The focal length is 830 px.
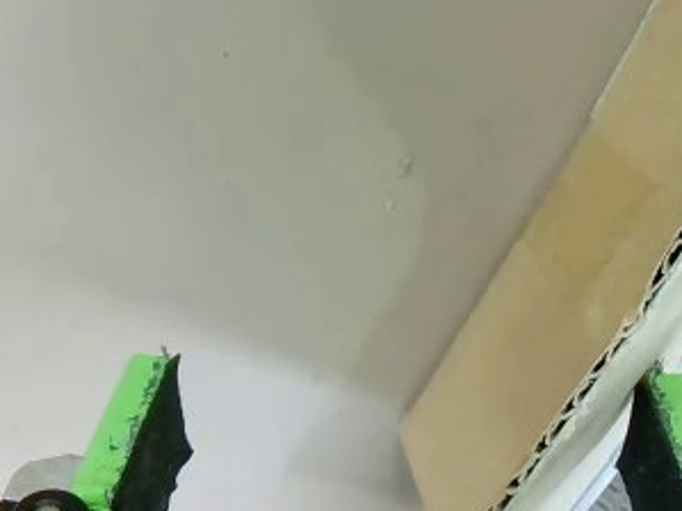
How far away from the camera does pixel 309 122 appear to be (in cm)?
26.9

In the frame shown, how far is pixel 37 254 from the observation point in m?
0.275

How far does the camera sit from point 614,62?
0.276m

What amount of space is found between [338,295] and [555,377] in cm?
8.6

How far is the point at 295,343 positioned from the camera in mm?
307

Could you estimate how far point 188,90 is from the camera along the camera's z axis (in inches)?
10.14

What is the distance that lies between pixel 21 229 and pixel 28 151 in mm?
29

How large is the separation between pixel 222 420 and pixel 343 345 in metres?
0.057

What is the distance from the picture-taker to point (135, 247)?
280mm

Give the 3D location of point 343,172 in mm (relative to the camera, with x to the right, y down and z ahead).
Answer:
(1, -28, 279)

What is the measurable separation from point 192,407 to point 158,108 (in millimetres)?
119

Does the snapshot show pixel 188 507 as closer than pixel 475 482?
No

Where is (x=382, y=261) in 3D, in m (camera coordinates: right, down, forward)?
(0.015, 0.002, 0.297)

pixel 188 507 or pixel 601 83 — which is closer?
pixel 601 83

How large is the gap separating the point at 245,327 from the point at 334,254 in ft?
0.141

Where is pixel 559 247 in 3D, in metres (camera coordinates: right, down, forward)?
(0.075, -0.002, 0.277)

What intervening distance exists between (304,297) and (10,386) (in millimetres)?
119

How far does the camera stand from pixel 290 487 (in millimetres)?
341

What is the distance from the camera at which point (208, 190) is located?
274 millimetres

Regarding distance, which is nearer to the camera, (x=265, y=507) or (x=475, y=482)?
(x=475, y=482)

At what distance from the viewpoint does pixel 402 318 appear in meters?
0.310
